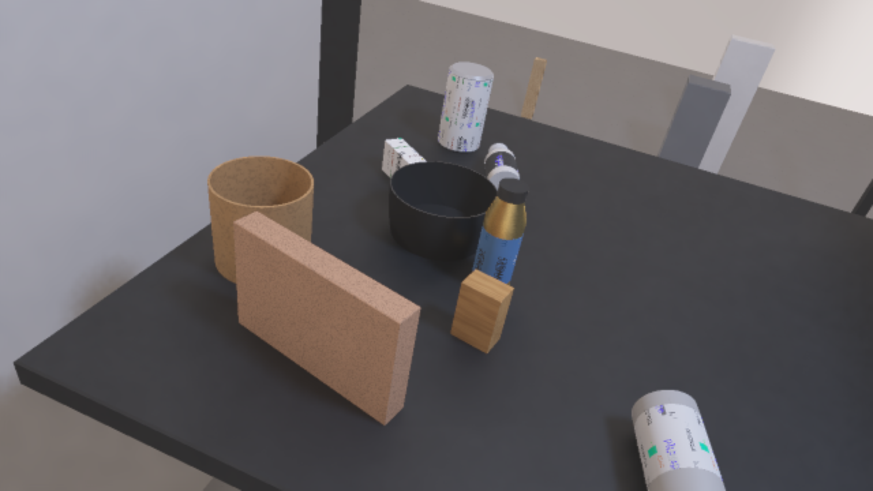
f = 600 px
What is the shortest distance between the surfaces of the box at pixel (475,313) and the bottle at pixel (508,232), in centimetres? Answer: 5.0
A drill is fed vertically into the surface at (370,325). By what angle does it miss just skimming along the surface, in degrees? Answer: 0
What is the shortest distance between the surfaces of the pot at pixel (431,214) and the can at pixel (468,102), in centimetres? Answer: 16.0
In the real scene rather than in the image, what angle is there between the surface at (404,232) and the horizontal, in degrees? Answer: 82
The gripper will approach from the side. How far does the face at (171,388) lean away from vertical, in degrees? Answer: 90
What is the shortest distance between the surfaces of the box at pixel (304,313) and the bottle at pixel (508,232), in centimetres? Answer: 18.0
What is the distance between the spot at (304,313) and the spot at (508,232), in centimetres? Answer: 22.2
